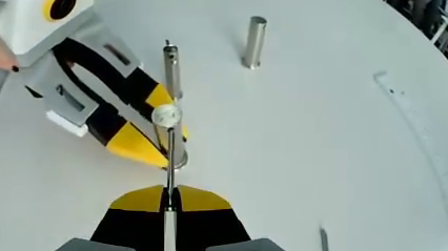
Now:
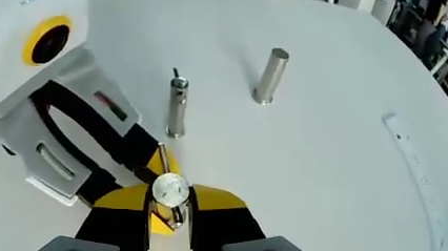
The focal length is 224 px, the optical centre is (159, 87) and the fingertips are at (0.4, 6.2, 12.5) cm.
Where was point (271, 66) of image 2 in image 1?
[253, 32]
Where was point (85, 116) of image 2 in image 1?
[96, 63]
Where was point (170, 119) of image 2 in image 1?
[168, 83]
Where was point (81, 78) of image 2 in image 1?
[92, 34]
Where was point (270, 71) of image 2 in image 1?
[252, 37]
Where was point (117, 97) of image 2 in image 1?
[122, 48]
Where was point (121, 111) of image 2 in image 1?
[125, 58]
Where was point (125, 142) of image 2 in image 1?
[128, 82]
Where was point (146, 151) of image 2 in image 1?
[146, 89]
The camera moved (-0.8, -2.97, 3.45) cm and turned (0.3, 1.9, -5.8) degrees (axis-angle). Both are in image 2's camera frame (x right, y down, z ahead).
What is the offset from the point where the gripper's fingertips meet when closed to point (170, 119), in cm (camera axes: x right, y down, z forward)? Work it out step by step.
Same point in image 1: (168, 83)
Lens distortion: small
Corrected for the turn = (168, 83) rotated by (-0.3, -1.9, 5.8) degrees = (161, 85)
Shift in y = 85 − 119 = -34 px
Pixels from centre = 85 − 87 = -2 px
Depth = (focal length × move down − pixels from centre × move ahead) ÷ shift = (224 × (-2.97) − (-2) × 3.45) ÷ (-34) = (-665.28 − (-6.9)) ÷ (-34) = -658.38 ÷ (-34) = 19.4 cm
Right of the camera = (x − centre x) × depth ÷ focal length = (170 − 159) × 19.4 ÷ 224 = 1.0 cm
Down from the camera = (y − centre y) × depth ÷ focal length = (119 − 87) × 19.4 ÷ 224 = 2.8 cm
Offset = (right, down, depth) − fingertips = (1.0, 2.8, 19.4) − (0.4, 6.2, 12.5) = (0.6, -3.4, 6.9) cm
Between the fingers? no
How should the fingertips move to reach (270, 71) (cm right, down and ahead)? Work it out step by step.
Same point in image 1: (252, 37)
Lens distortion: too large to triangulate
Depth ≈ 20.6 cm
Right of the camera ≈ 11.2 cm
Down from the camera ≈ -1.6 cm
Offset = (right, down, depth) − fingertips = (11.2, -1.6, 20.6) − (0.4, 6.2, 12.5) = (10.8, -7.8, 8.1) cm
Between the fingers? no
